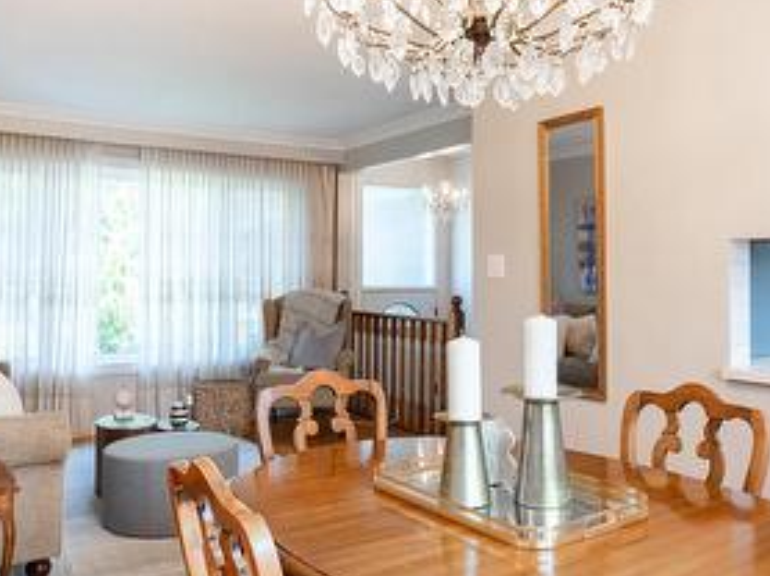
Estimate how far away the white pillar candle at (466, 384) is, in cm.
157.4
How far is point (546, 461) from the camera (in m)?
1.53
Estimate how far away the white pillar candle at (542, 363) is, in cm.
151.7
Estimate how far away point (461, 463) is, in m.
1.58
